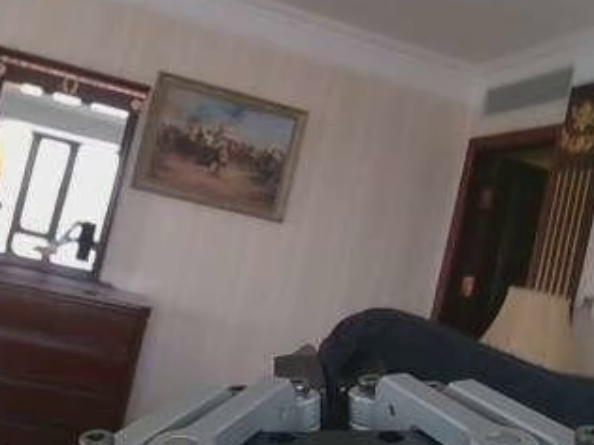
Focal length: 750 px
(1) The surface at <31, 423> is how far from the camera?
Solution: Around 3.109 m.
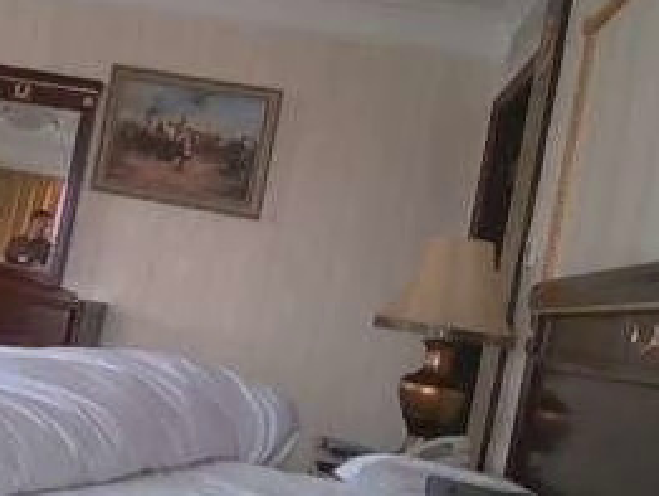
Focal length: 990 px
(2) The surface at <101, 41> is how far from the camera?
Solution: Around 4.559 m.
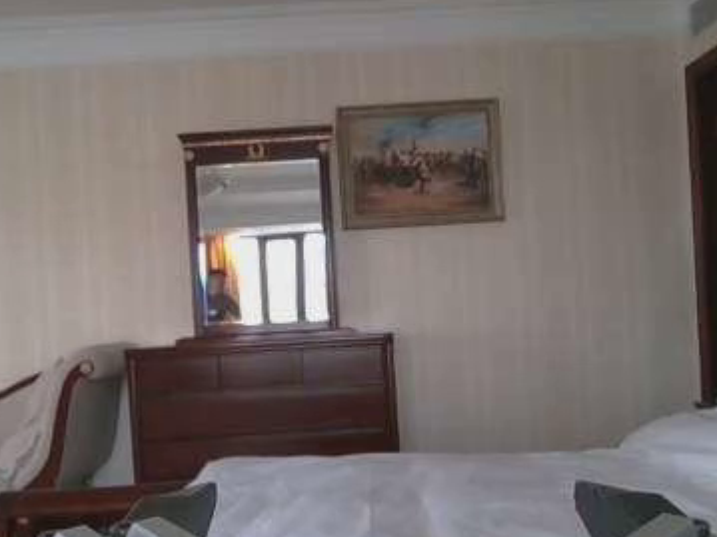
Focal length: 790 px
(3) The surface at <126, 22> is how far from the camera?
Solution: Around 3.883 m.
